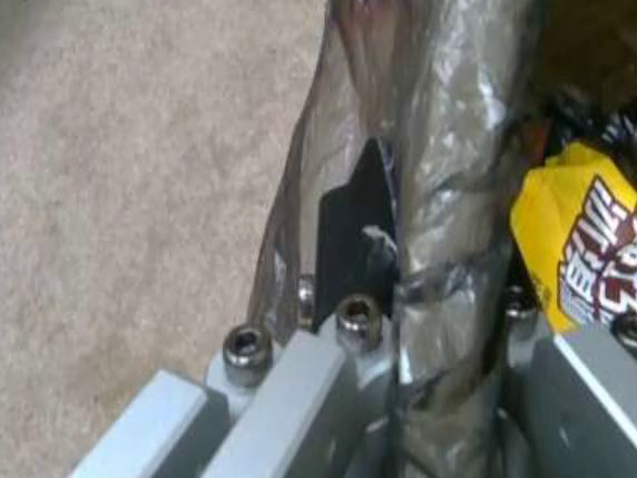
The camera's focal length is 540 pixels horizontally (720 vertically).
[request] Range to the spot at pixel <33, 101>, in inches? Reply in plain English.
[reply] The spot at pixel <33, 101> appears at a camera distance of 21.7in.
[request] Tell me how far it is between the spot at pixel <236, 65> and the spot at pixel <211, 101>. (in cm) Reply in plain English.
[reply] Straight-line distance, the spot at pixel <236, 65> to the spot at pixel <211, 101>: 4.4cm.
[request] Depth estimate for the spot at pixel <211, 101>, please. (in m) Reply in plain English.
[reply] In camera coordinates, the spot at pixel <211, 101> has a depth of 0.535m.
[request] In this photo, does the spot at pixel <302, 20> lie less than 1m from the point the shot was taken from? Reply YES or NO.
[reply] YES
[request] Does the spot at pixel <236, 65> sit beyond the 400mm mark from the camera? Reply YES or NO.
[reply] YES
